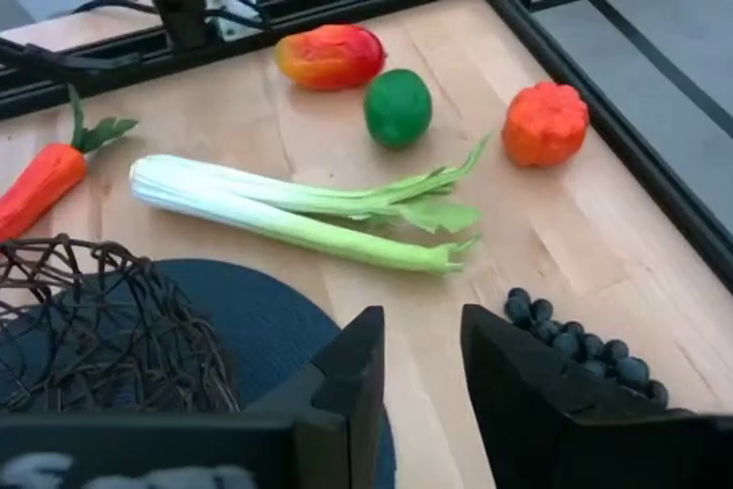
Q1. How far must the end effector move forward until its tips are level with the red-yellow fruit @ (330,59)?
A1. 39 cm.

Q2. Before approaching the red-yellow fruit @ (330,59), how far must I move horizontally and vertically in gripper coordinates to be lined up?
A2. 6 cm left, then 8 cm up.

